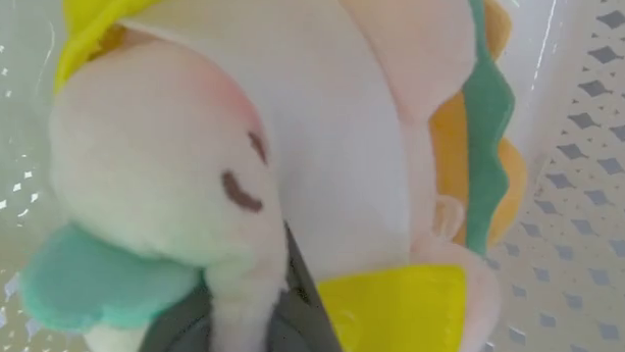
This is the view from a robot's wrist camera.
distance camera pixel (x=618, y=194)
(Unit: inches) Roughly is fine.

Roughly 7 in.

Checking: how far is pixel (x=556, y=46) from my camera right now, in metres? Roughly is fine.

Roughly 0.19 m.

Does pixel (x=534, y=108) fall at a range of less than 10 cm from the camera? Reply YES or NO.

NO.

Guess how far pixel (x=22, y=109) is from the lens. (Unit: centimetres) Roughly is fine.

Roughly 16 cm.

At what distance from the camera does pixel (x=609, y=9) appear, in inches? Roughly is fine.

Roughly 7 in.

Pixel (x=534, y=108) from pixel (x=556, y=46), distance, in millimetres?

Roughly 22 mm.

